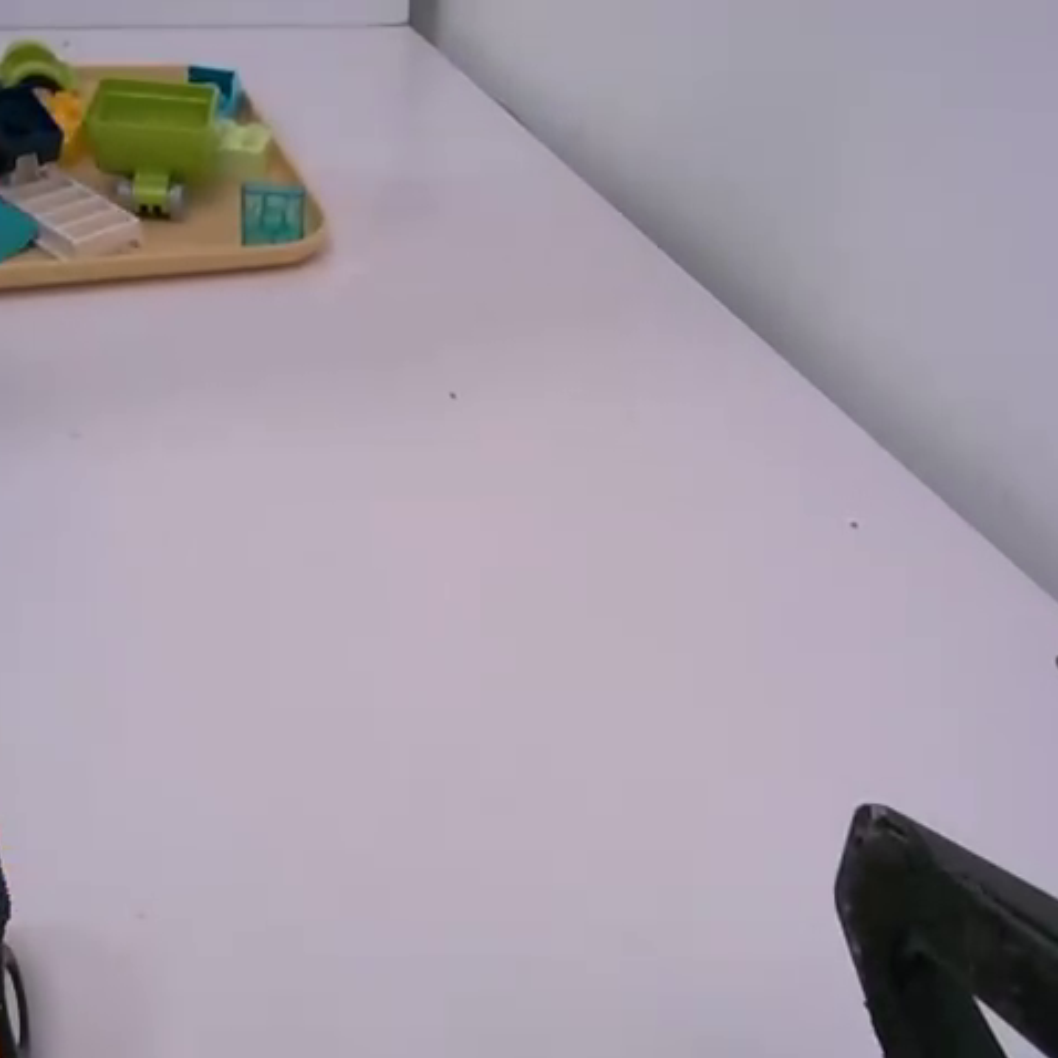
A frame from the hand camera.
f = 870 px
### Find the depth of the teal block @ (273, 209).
~44.7 centimeters

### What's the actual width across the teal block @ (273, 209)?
~3.3 centimeters

